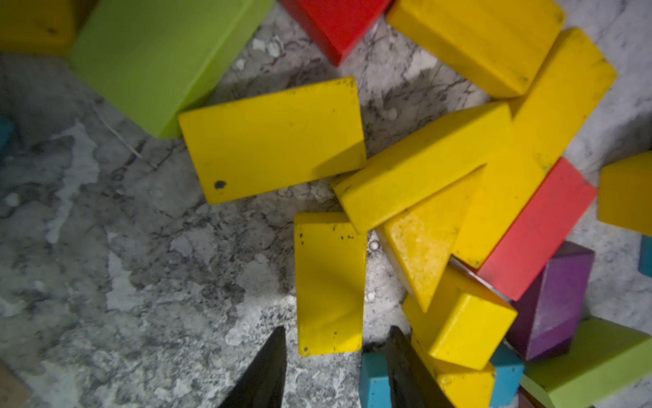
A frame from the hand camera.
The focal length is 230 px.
**Question:** With image rows numbered from the top starting at zero, is the row number of the lime-green block at (155,51) larger than that of the red block at (560,201)? Format: JSON
**Answer:** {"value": "no"}

**Question:** If the image's left-right axis were reversed, which side of the lime-green block at (155,51) would the yellow block at (329,245) be on: left or right? Format: JSON
**Answer:** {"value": "left"}

**Question:** Suppose two copies of the red block at (560,201) slid sideways at the same speed in opposite directions. Which way, left or right, is the one that exits the photo last going? Format: JSON
**Answer:** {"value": "left"}

**Question:** If the camera photo were rotated 180 degrees, which side of the yellow block at (329,245) would the red block at (560,201) appear on: right or left? Format: JSON
**Answer:** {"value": "left"}

**Question:** Does `assert z(the lime-green block at (155,51)) <= z(the red block at (560,201))` pass, with z the distance along the camera's optical axis? Format: JSON
**Answer:** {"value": "yes"}

